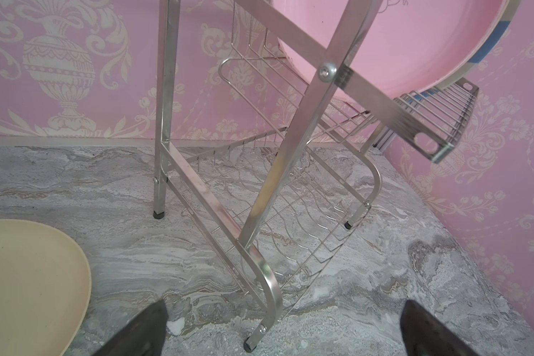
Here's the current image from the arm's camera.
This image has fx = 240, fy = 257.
- camera-relative depth of the dish rack located at x=284, y=217 versus the yellow plate located at x=17, y=282: closer or farther?
= farther
- Vertically in the frame, which direction is the pink plate located at x=445, y=3 from the yellow plate located at x=17, y=282: down or up?
= up
- If someone dragged the dish rack located at x=284, y=217 to the pink plate located at x=445, y=3, would that drag bring the object closer to the camera or farther from it?
= closer
- is the yellow plate located at x=17, y=282 down or up from the dish rack located at x=284, y=217 in the frame
= down
- Which lateral side of the yellow plate located at x=17, y=282, as seen in the photo, are the fingertips on?
= right
- Keeping the dish rack located at x=284, y=217 where it is, which way must the pink plate located at x=445, y=3 be moved to reach it, right or left?
= left
